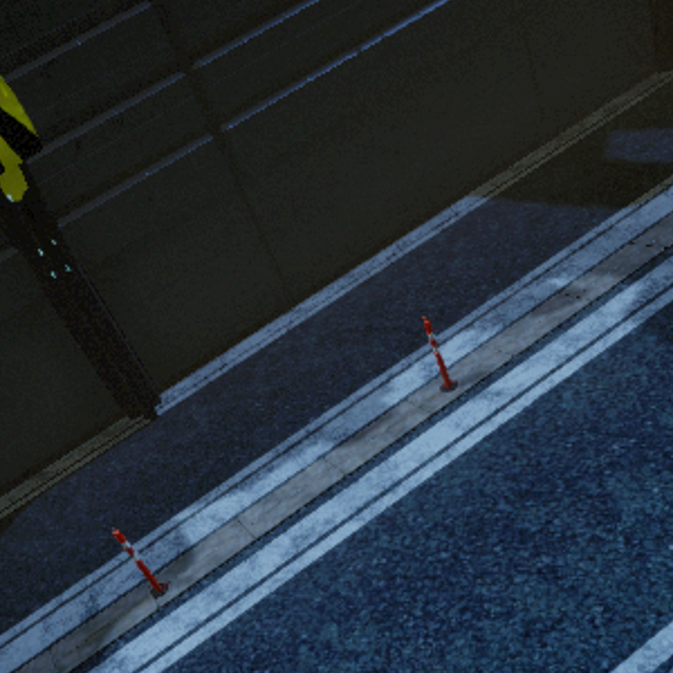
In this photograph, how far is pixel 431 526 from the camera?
6782mm

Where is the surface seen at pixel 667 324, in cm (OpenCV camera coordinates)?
(354, -4, 824)

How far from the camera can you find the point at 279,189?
12.3 m

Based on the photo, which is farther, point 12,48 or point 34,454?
point 34,454

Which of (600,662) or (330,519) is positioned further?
(330,519)

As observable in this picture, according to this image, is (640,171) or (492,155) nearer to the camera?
(640,171)

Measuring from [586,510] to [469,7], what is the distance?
9.69 meters

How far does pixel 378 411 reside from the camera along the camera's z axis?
892 cm

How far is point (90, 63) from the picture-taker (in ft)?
34.0

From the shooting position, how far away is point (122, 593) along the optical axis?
300 inches

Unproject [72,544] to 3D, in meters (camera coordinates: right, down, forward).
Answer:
(-3.47, 2.74, 8.83)

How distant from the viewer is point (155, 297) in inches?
458

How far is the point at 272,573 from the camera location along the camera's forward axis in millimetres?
6989

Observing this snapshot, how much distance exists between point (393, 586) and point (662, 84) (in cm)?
1224

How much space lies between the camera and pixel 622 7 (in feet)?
49.5

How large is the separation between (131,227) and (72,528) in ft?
15.1

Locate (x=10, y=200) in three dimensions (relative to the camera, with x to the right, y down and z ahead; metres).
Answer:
(-4.08, -1.62, 8.99)

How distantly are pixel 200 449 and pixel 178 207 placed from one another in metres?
3.90

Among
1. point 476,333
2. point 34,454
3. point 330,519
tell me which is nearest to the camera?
point 330,519

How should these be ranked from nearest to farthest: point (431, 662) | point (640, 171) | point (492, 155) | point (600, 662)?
point (600, 662)
point (431, 662)
point (640, 171)
point (492, 155)

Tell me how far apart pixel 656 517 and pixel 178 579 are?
4.71 m

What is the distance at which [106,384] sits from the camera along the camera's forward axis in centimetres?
1108

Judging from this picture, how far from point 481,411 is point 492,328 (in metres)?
1.79
